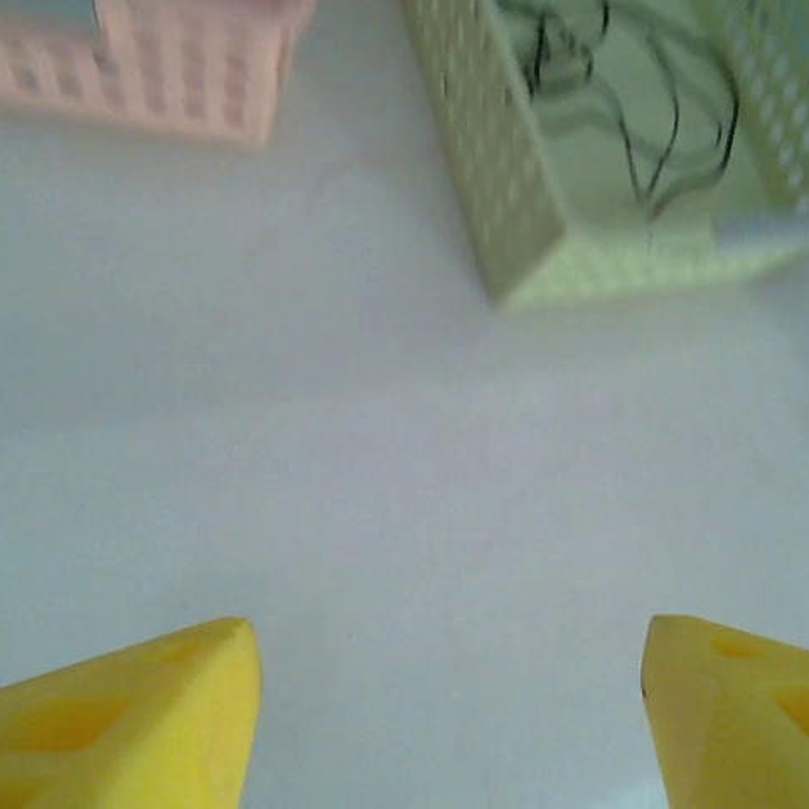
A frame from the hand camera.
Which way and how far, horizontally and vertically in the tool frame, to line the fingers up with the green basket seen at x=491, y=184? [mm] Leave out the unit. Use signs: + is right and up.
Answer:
[+18, +35]
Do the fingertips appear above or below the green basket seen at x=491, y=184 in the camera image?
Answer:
below
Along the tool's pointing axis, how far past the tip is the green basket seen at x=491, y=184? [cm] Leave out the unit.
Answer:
22.0
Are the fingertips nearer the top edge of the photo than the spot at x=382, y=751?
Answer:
yes
